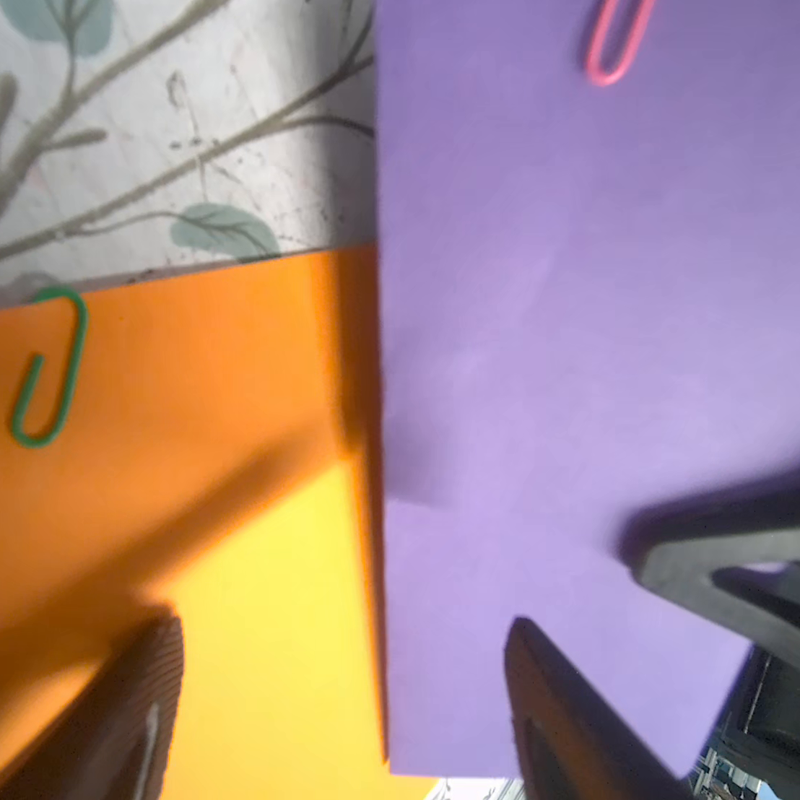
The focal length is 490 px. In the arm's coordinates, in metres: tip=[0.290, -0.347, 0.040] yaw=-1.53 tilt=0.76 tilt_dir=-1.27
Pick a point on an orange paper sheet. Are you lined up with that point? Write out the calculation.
Orange paper sheet: pixel (168, 386)
Going straight down, the gripper lands at: (271, 581)
Error right in the image ≈ -0.019 m
Error up in the image ≈ 0.048 m
Image right, in the arm's axes = (cos(yaw), sin(yaw)) = (cos(-1.53), sin(-1.53)) = (0.041, -0.999)
Image up, in the arm's axes = (-sin(yaw), cos(yaw)) = (0.999, 0.041)
Move = error right * image right + error up * image up = -0.019 * (0.041, -0.999) + 0.048 * (0.999, 0.041) = (0.047, 0.021) m
Target = tip + move = (0.290, -0.347) + (0.047, 0.021) = (0.337, -0.326) m
Length of the move = sqrt(0.047^2 + 0.021^2) = 0.051 m
Lined up (within 0.02 m)? 0.051 >= 0.02, so no
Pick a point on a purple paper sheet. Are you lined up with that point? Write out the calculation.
Purple paper sheet: pixel (619, 312)
Going straight down, the gripper lands at: (271, 581)
Error right in the image ≈ 0.050 m
Error up in the image ≈ 0.058 m
Image right, in the arm's axes = (cos(yaw), sin(yaw)) = (cos(-1.53), sin(-1.53)) = (0.041, -0.999)
Image up, in the arm's axes = (-sin(yaw), cos(yaw)) = (0.999, 0.041)
Move = error right * image right + error up * image up = 0.050 * (0.041, -0.999) + 0.058 * (0.999, 0.041) = (0.060, -0.048) m
Target = tip + move = (0.290, -0.347) + (0.060, -0.048) = (0.350, -0.395) m
Length of the move = sqrt(0.060^2 + (-0.048)^2) = 0.077 m
Lined up (within 0.02 m)? 0.077 >= 0.02, so no
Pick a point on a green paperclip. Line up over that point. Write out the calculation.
Green paperclip: pixel (49, 370)
Going straight down, the gripper lands at: (271, 581)
Error right in the image ≈ -0.037 m
Error up in the image ≈ 0.055 m
Image right, in the arm's axes = (cos(yaw), sin(yaw)) = (cos(-1.53), sin(-1.53)) = (0.041, -0.999)
Image up, in the arm's axes = (-sin(yaw), cos(yaw)) = (0.999, 0.041)
Move = error right * image right + error up * image up = -0.037 * (0.041, -0.999) + 0.055 * (0.999, 0.041) = (0.053, 0.039) m
Target = tip + move = (0.290, -0.347) + (0.053, 0.039) = (0.343, -0.308) m
Length of the move = sqrt(0.053^2 + 0.039^2) = 0.066 m
Already lined up (within 0.02 m)? 0.066 >= 0.02, so no
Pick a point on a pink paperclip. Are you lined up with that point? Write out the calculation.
Pink paperclip: pixel (619, 18)
Going straight down, the gripper lands at: (271, 581)
Error right in the image ≈ 0.035 m
Error up in the image ≈ 0.101 m
Image right, in the arm's axes = (cos(yaw), sin(yaw)) = (cos(-1.53), sin(-1.53)) = (0.041, -0.999)
Image up, in the arm's axes = (-sin(yaw), cos(yaw)) = (0.999, 0.041)
Move = error right * image right + error up * image up = 0.035 * (0.041, -0.999) + 0.101 * (0.999, 0.041) = (0.102, -0.031) m
Target = tip + move = (0.290, -0.347) + (0.102, -0.031) = (0.392, -0.378) m
Length of the move = sqrt(0.102^2 + (-0.031)^2) = 0.107 m
Lined up (within 0.02 m)? 0.107 >= 0.02, so no
